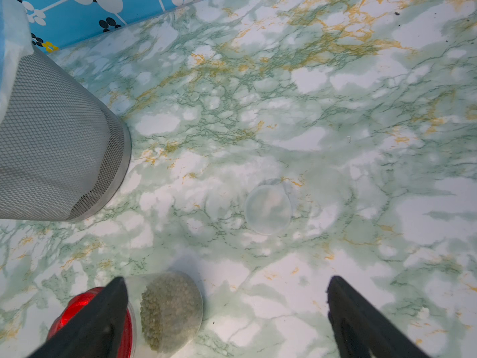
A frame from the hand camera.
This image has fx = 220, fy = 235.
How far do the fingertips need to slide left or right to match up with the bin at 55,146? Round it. 19 centimeters left
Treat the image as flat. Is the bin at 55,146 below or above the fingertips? above
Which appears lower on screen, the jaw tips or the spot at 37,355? the spot at 37,355
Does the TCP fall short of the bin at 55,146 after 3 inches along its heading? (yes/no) yes
